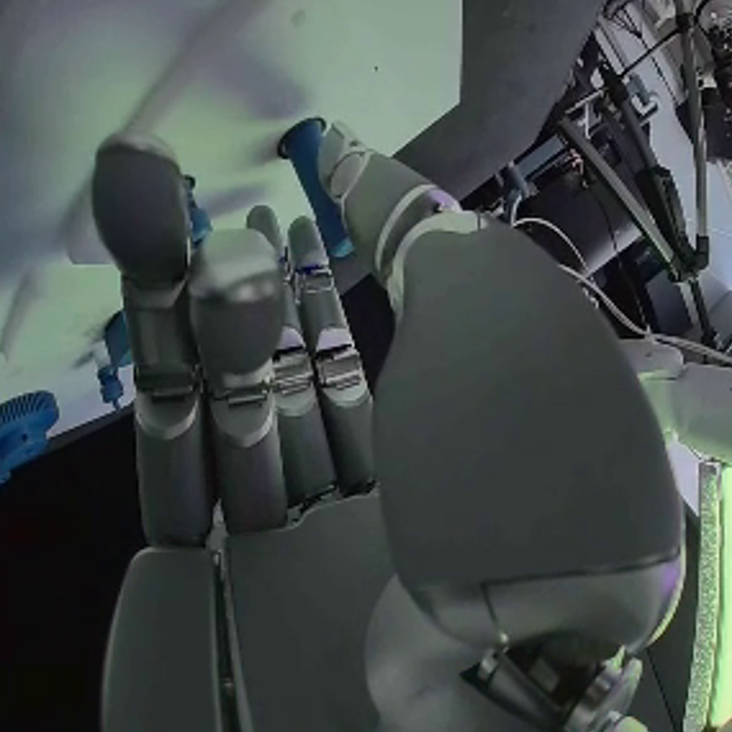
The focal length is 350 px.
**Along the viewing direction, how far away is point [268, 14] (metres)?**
0.074 m.

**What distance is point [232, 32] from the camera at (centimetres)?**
7.2 cm.

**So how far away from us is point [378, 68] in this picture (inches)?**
4.9 in.

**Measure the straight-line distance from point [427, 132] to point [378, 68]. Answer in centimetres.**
12.0 cm.

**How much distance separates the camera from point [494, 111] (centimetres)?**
27.3 cm.

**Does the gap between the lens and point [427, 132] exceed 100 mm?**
Yes.

